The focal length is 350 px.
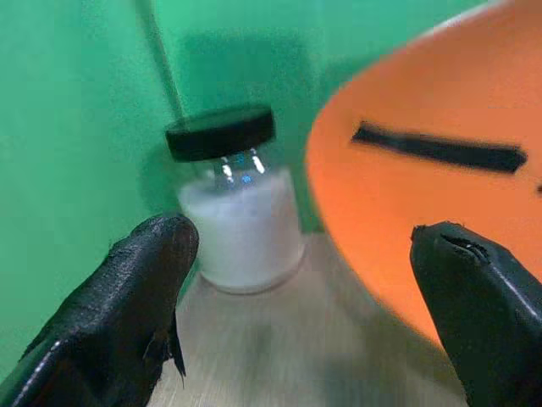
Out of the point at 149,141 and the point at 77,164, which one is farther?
the point at 149,141

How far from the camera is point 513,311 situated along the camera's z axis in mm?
62

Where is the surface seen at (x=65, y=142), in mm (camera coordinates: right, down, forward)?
(-150, -43, 248)

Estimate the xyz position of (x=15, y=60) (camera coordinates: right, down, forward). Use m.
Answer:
(-0.165, -0.090, 0.220)

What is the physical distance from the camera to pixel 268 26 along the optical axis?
33.9 cm

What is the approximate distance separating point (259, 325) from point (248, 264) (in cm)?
5.6

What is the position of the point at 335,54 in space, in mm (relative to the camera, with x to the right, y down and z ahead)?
(61, -147, 344)

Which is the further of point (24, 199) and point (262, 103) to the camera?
point (262, 103)

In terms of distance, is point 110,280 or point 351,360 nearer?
point 110,280

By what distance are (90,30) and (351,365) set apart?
13.02 inches

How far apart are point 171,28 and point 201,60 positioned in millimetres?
42

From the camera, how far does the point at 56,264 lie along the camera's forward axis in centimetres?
22.5

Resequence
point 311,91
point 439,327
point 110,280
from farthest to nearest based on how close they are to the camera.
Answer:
point 311,91 → point 439,327 → point 110,280

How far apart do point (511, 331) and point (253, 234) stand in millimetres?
261

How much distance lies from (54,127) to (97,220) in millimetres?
73

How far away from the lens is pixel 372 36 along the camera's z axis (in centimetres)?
33.5

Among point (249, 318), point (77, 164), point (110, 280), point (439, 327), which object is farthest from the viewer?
point (249, 318)

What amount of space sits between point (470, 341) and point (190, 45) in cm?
36.3

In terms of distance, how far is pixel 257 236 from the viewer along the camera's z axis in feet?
1.042

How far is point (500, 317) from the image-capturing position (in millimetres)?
65

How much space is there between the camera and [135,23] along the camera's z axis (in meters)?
0.338

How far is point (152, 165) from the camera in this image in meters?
0.339

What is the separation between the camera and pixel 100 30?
0.296 metres
